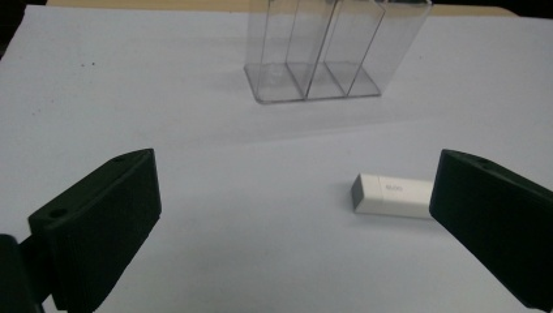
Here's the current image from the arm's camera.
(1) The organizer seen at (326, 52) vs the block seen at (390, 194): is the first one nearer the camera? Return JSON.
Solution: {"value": false}
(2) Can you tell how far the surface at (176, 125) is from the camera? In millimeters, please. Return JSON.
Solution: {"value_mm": 210}
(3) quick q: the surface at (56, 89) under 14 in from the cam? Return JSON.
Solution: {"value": true}
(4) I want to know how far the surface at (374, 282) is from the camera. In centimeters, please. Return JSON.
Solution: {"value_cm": 15.8}
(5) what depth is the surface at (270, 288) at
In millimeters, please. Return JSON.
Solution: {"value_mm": 148}
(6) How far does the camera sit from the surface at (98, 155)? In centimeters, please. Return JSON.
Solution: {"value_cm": 18.3}
